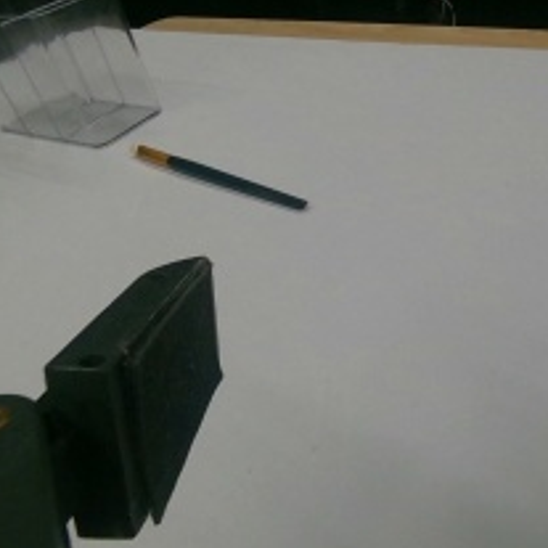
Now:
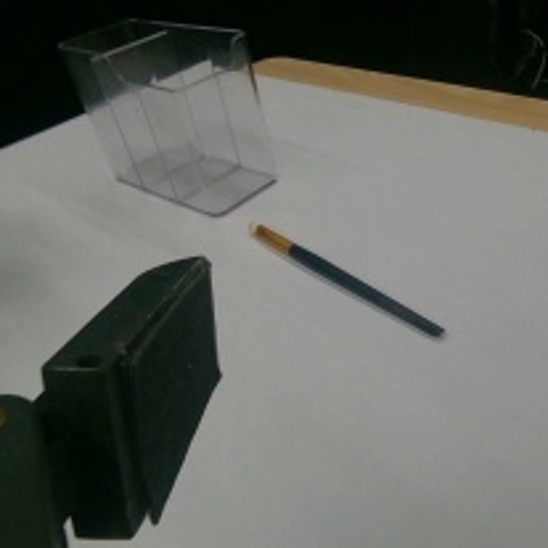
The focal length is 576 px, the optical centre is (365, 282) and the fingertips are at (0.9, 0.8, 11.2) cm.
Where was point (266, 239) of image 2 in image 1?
[146, 157]
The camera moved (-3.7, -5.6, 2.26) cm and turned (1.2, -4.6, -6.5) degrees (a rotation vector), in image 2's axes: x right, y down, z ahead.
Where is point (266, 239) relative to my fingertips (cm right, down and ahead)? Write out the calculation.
In image 1: (146, 157)
Lens distortion: small
Corrected for the turn = (146, 157) rotated by (-1.2, 4.6, 6.5) degrees = (212, 152)
Shift in y = 152 − 239 = -87 px
Pixels from centre = 152 − 282 = -130 px
Depth = (focal length × move down − pixels from centre × move ahead) / shift = (576 × (-5.6) − (-130) × 2.26) / (-87) = (-3225.6 − (-293.8)) / (-87) = -2931.8 / (-87) = 33.7 cm
Right of the camera = (x − centre x) × depth / focal length = (266 − 365) × 33.7 / 576 = -5.8 cm
Down from the camera = (y − centre y) × depth / focal length = (239 − 282) × 33.7 / 576 = -2.5 cm
From the fingertips = (right, down, depth) − fingertips = (-5.8, -2.5, 33.7) − (0.9, 0.8, 11.2) = (-6.7, -3.3, 22.5) cm
Between the fingers? no
